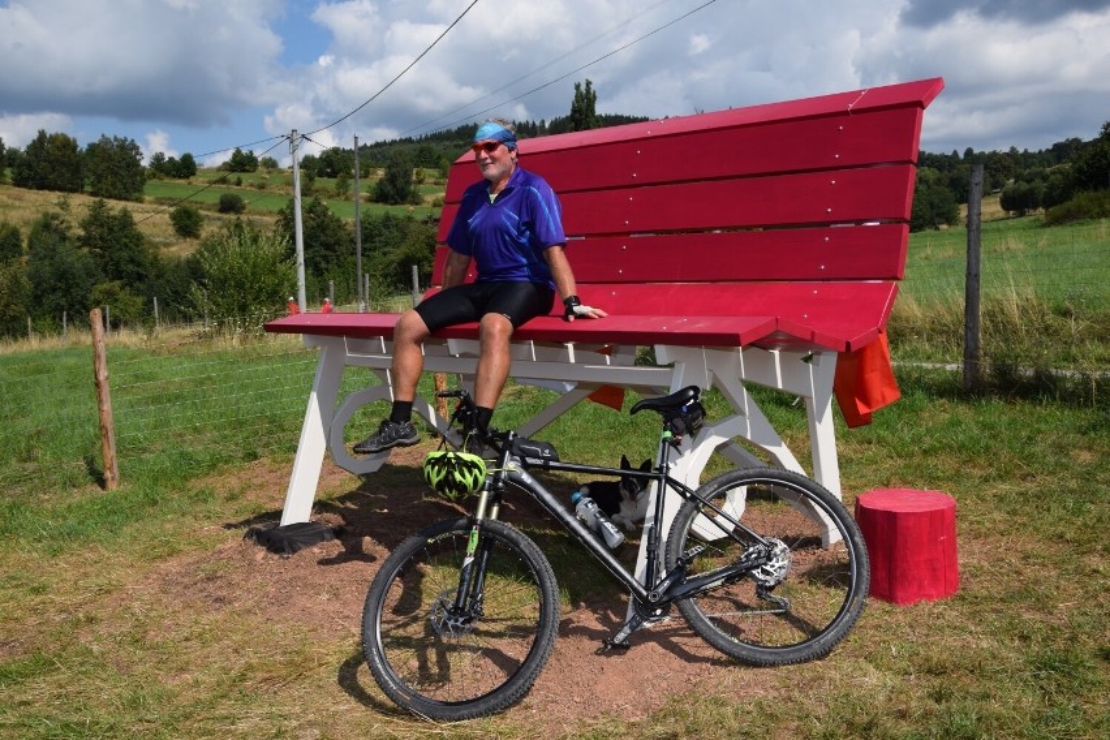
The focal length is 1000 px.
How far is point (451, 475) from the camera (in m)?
3.109
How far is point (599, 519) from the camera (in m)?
3.434
